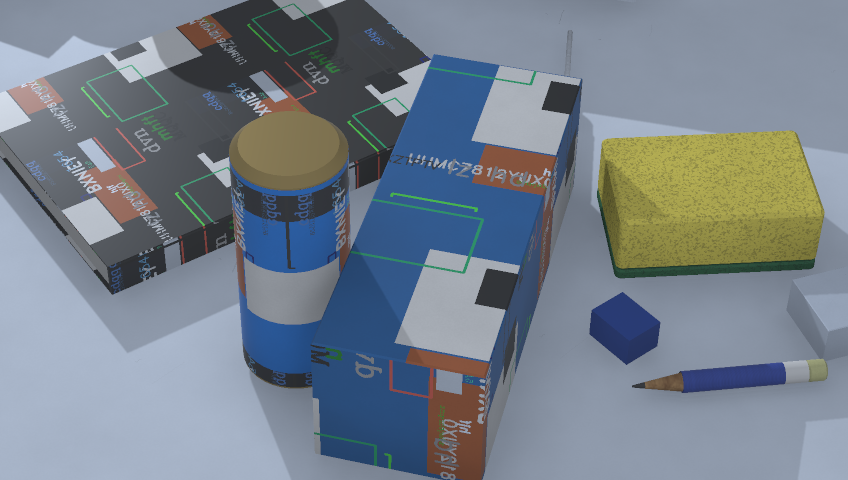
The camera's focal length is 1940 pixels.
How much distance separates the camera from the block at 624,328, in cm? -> approx. 94.0 centimeters
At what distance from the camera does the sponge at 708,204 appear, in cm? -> approx. 97.4 centimeters
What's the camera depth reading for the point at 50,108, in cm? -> approx. 105.7 centimeters
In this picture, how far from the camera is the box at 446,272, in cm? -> approx. 88.5 centimeters
